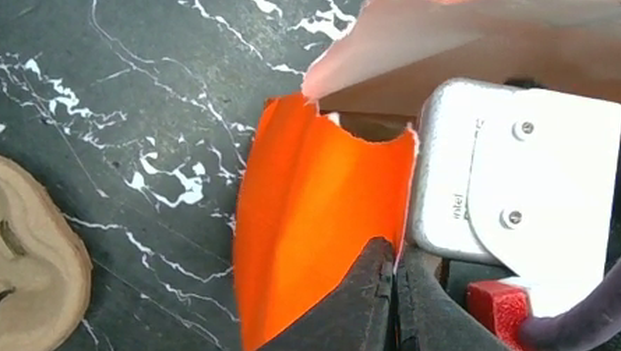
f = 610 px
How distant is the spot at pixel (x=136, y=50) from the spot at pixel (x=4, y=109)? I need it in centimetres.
Around 7.4 cm.
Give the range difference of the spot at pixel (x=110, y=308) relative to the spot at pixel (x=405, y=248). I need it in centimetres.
Depth difference is 22.9 cm.
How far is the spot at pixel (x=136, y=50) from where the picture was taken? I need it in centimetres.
Around 35.9 cm.
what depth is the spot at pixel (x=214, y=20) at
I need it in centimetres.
Somewhere near 36.5 cm.
